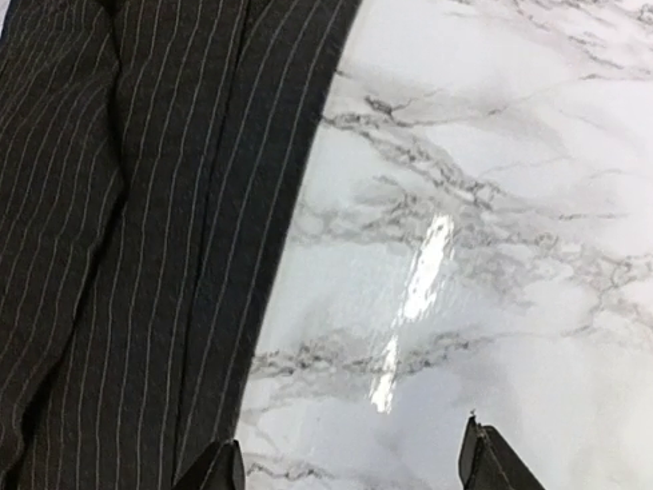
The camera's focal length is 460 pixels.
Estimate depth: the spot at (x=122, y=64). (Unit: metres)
0.207 metres
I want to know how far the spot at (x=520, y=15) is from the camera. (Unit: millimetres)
187 millimetres
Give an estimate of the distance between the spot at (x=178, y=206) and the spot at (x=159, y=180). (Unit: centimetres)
1.6 centimetres
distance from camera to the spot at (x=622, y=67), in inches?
6.8 inches
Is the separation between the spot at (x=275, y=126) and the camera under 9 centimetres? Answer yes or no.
no
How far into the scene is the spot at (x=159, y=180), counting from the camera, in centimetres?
19.1 centimetres
